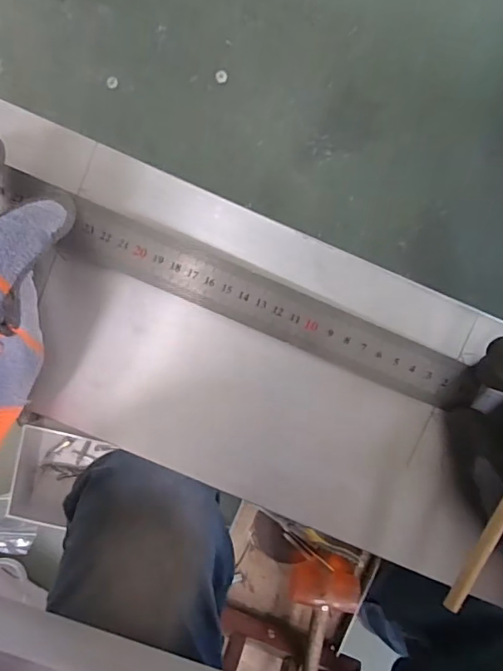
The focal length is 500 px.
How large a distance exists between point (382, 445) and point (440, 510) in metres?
0.07

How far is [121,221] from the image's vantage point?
0.918 ft

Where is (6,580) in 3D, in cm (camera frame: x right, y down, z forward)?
(-44.1, 44.2, 84.5)

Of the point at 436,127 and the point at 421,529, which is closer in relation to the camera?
the point at 421,529

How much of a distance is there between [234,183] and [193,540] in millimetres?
650

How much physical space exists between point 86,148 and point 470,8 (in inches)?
31.88

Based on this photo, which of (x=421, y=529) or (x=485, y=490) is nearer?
(x=485, y=490)

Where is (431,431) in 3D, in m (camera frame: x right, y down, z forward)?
(0.103, 0.056, 0.280)

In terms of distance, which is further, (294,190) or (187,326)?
(294,190)

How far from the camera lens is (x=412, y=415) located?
277 mm

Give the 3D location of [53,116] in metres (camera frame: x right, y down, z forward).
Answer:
(-0.323, -0.347, 0.884)

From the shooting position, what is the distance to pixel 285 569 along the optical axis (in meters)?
0.78

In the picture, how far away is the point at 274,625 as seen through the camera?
77.7 centimetres

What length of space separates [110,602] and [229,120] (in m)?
0.78

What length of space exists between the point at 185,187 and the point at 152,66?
714 millimetres

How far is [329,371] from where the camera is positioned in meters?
0.28

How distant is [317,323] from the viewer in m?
0.28

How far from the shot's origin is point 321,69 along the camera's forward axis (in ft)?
2.91

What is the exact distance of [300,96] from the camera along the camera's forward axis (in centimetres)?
89.4

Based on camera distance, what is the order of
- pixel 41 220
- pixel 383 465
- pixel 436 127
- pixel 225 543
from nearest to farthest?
pixel 41 220 → pixel 383 465 → pixel 225 543 → pixel 436 127

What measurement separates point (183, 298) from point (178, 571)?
0.725ft

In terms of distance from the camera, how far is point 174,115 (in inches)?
35.58

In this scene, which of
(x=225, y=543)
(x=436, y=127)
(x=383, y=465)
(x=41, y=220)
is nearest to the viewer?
(x=41, y=220)
